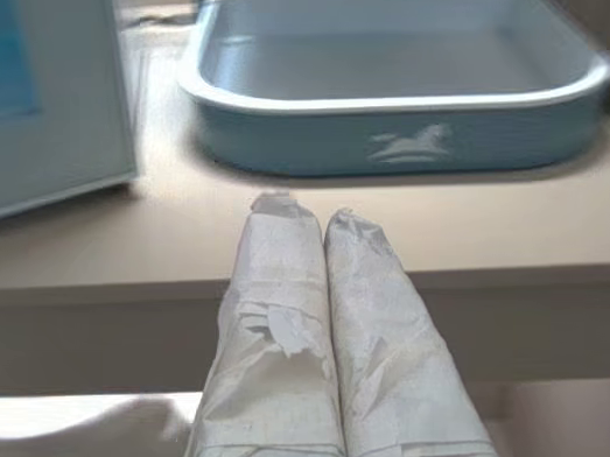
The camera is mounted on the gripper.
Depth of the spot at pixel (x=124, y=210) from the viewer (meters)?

Estimated at 0.548 meters.

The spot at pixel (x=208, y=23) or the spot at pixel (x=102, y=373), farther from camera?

Probably the spot at pixel (x=208, y=23).

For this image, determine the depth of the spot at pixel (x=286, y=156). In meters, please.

About 0.582 meters.

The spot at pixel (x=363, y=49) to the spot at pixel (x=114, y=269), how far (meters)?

Just about 0.445 meters.

